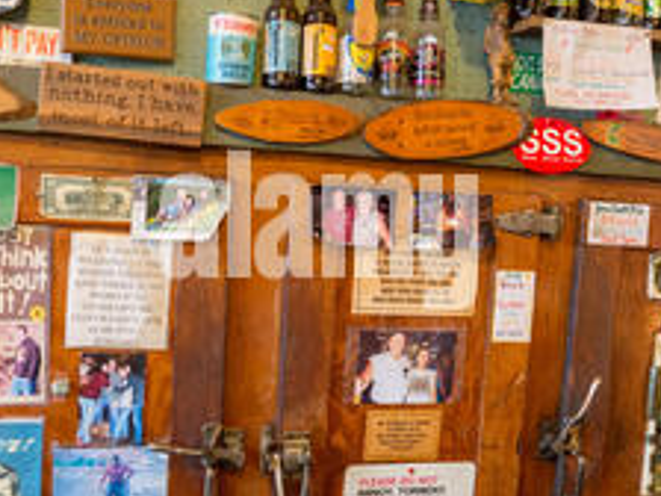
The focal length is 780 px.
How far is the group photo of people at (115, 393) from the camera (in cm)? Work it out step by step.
Edges: (111, 353), (111, 444)
True span ≈ 20.3 cm
Span in the image = 444 - 353 = 91 px
Distance from the camera = focal length × true span / span in the image = 780 × 20.3 / 91 = 174.0 cm
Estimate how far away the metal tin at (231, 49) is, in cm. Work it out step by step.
Edges: (231, 12), (231, 85)
True span ≈ 16.4 cm
Span in the image = 85 - 12 = 73 px
Distance from the camera = focal length × true span / span in the image = 780 × 16.4 / 73 = 175.2 cm
